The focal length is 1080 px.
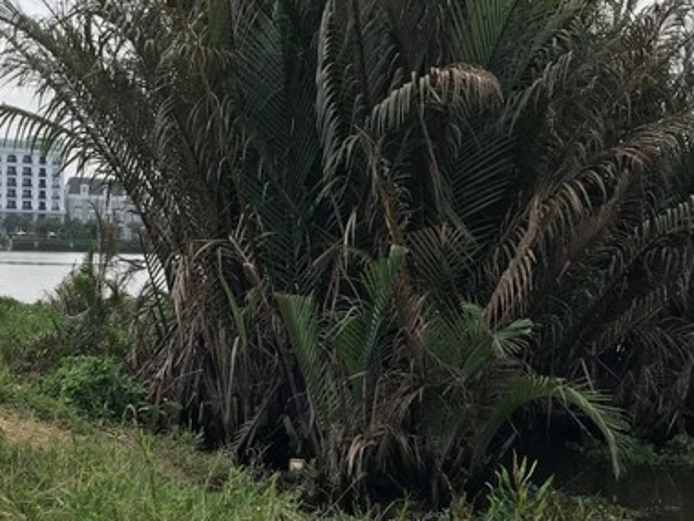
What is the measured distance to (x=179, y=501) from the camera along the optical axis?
4078 mm

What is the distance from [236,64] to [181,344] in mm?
2241

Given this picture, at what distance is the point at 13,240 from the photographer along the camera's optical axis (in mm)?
29225

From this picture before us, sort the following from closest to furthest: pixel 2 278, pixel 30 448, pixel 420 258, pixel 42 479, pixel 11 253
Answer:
pixel 42 479
pixel 30 448
pixel 420 258
pixel 2 278
pixel 11 253

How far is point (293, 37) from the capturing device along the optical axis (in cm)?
817

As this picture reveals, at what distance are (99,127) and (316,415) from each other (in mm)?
3022

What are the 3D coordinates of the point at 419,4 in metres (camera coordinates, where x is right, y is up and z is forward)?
(0.52, 1.86, 8.03)

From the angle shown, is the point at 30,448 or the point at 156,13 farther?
the point at 156,13

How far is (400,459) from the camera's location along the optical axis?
7659 mm

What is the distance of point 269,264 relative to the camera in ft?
26.8

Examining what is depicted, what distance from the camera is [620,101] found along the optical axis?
8203 millimetres

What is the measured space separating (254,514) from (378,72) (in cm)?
432

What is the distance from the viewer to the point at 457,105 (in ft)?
25.3

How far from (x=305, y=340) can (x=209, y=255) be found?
1.48 meters

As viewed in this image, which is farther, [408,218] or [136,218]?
[136,218]

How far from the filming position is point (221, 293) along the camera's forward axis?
8.40m

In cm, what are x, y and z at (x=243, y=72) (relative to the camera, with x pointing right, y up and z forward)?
(-75, 136, 793)

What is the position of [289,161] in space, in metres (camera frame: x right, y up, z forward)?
(-0.43, 0.73, 8.12)

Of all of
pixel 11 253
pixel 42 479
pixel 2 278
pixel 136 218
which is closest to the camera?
pixel 42 479

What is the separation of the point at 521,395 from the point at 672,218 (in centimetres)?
239

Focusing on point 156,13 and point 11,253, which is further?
point 11,253

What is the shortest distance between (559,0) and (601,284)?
219cm

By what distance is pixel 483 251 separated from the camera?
322 inches
